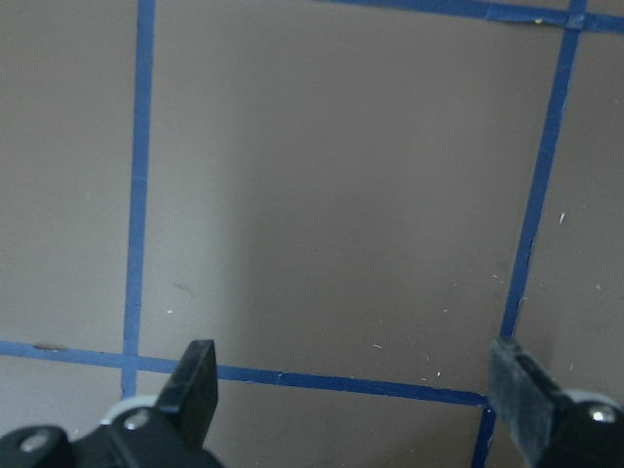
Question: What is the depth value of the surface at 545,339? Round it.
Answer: 11 inches or so.

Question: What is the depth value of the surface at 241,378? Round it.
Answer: 12 inches or so.

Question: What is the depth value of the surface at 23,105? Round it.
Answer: 10 inches or so.

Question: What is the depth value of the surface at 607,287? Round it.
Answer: 11 inches or so.

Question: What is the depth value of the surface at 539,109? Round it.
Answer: 10 inches or so.

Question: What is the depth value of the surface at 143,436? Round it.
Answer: 4 inches or so.

